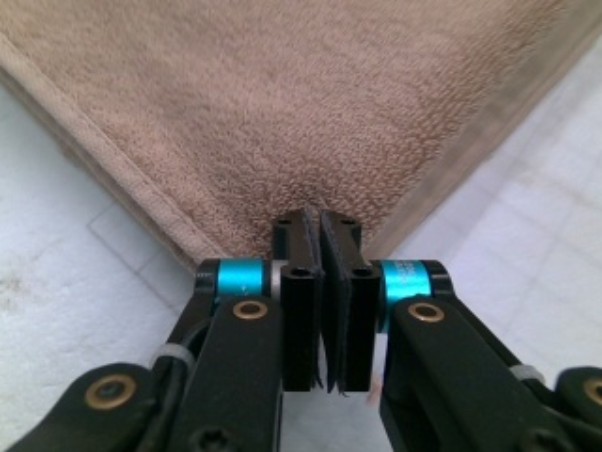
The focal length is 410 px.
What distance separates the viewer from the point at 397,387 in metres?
0.074

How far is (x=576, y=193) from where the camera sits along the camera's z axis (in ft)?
0.493

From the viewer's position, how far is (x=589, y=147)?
0.161m

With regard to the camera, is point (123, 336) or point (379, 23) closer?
point (123, 336)

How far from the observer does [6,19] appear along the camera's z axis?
148 mm

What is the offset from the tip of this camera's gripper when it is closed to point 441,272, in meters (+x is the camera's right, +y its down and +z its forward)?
(0.026, 0.002, -0.030)

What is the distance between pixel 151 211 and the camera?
109 mm

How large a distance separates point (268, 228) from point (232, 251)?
13 millimetres

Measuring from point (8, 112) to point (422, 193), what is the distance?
14.8 centimetres

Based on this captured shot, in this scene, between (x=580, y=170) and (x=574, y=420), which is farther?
(x=580, y=170)

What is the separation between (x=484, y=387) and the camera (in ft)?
0.186

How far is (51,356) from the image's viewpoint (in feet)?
0.349

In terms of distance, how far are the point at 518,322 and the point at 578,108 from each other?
0.326ft

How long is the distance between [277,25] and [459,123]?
0.275ft

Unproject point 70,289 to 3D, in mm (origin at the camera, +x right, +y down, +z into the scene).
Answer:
(-68, 19, 115)

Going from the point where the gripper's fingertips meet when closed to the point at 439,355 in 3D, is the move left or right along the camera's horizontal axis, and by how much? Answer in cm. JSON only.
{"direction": "right", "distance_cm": 1.9}

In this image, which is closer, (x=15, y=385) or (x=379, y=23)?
(x=15, y=385)

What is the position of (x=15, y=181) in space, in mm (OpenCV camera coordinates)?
(-95, -15, 129)

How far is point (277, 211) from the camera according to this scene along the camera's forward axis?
4.75 inches

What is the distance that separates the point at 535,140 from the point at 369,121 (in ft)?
0.212

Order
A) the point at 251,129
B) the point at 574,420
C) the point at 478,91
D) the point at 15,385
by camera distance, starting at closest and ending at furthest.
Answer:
the point at 574,420, the point at 15,385, the point at 251,129, the point at 478,91

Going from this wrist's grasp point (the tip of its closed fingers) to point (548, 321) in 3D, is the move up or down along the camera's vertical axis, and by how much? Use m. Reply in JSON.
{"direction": "down", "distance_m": 0.021}

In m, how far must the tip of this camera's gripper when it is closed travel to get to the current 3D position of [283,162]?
0.034

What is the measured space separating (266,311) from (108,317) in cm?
6.6

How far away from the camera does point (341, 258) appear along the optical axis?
0.275 feet

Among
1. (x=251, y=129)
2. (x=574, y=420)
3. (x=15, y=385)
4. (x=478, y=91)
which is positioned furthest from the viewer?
(x=478, y=91)

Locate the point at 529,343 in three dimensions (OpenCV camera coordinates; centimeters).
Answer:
(6.6, 3.4, 12.3)
